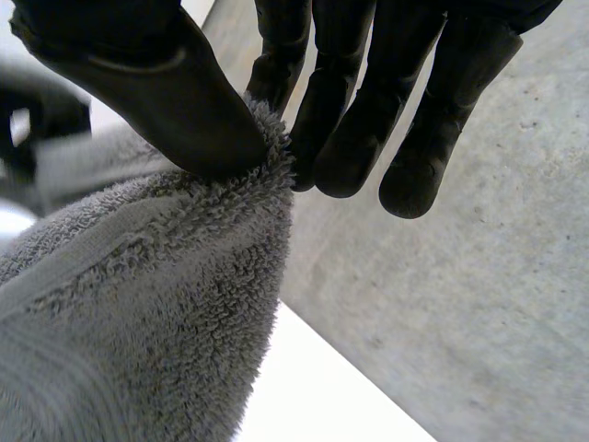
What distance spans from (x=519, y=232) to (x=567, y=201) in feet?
0.289

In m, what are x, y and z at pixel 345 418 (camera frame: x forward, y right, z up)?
(0.616, 0.093, -0.343)

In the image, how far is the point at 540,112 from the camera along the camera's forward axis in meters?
0.619

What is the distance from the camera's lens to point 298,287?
0.818 meters

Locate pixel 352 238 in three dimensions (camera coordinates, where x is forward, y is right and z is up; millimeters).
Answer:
(763, 129, -44)

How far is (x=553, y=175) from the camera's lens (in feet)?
2.014

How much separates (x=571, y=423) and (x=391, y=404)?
0.971 ft

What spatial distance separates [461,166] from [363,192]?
192 mm

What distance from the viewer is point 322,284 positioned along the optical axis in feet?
2.604

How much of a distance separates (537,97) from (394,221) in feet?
1.068

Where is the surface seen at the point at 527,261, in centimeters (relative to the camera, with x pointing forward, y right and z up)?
(63.3, 41.7, -7.7)

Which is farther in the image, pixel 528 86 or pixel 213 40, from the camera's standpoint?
pixel 213 40

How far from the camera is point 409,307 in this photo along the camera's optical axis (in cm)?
71.8

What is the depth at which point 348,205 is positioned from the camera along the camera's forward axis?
2.511ft

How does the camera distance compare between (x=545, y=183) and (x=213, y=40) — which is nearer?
(x=545, y=183)

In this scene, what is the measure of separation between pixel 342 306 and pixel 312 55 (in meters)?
0.547

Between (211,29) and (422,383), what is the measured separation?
3.091 ft

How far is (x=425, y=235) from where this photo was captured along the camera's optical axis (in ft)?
2.305

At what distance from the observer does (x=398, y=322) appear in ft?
2.387

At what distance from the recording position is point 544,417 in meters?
0.627
